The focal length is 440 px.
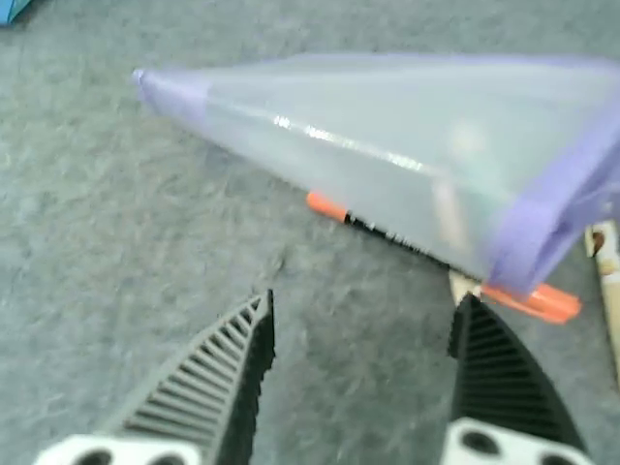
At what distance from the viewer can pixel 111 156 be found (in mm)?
263

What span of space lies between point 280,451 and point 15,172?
0.21 m

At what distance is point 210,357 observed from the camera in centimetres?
9.9

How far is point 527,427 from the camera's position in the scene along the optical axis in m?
0.08

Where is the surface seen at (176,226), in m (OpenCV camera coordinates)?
(-0.072, -0.004, 0.240)

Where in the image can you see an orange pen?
(327, 205)

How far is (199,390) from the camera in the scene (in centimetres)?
9.0

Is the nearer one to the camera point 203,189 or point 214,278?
point 214,278

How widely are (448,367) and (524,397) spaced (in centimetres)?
12.8

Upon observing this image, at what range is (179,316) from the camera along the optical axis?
0.21 m

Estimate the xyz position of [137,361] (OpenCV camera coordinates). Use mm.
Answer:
(-79, 59, 202)

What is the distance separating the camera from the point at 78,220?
0.786 feet

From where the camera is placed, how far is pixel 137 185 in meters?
0.25

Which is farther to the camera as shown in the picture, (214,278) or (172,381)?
(214,278)

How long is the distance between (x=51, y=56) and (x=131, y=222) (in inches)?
6.18

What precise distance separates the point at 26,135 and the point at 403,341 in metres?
0.25

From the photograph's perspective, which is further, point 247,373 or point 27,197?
point 27,197

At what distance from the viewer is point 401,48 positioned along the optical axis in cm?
32.5
